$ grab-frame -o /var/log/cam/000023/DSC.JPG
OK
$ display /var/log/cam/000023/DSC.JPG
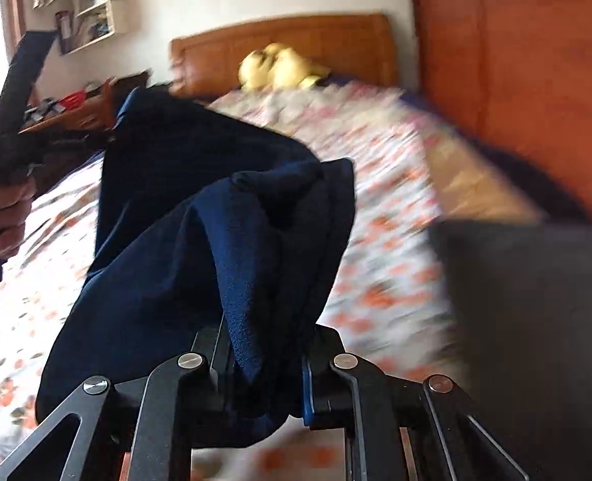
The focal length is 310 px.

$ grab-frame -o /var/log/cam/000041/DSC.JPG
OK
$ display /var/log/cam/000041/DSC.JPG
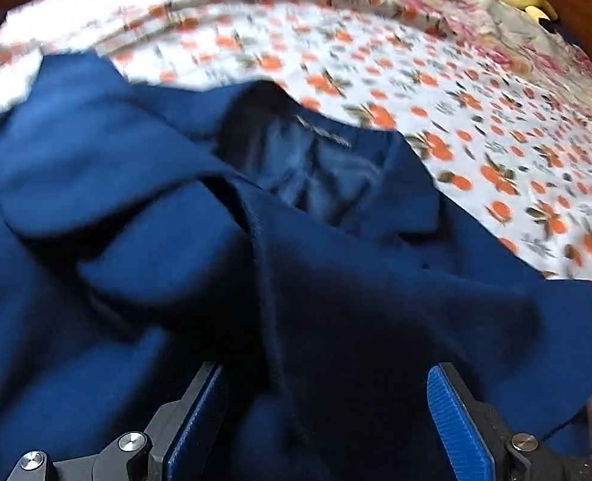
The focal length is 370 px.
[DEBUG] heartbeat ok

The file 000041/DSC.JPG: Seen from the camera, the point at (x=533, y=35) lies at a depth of 1.04 m.
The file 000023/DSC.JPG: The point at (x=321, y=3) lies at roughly 1.63 m from the camera.
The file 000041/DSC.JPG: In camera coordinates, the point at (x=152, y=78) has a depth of 0.35 m.
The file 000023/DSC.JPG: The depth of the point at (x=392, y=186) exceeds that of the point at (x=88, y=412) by 0.49 m.
